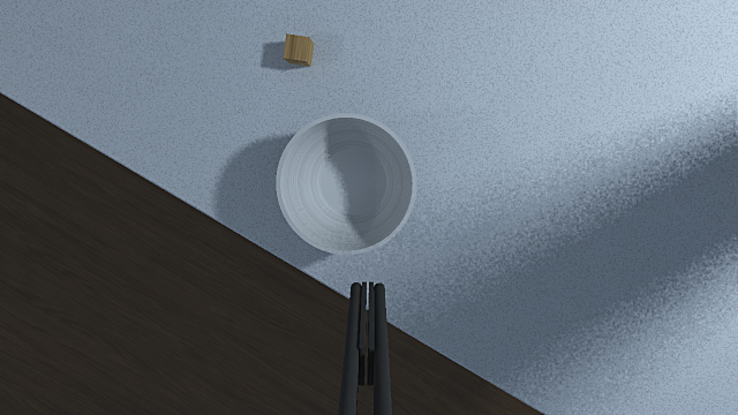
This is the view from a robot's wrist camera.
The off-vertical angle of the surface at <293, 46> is 90°.
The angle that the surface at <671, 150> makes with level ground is 0°.
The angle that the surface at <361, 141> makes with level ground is 52°.
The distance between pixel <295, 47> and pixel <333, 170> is 10.6 centimeters.
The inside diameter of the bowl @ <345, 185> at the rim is 10.3 centimeters.
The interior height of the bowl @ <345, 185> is 5.1 centimeters.
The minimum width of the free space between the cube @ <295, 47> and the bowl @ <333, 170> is 5.7 centimeters.
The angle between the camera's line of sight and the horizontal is 82°.
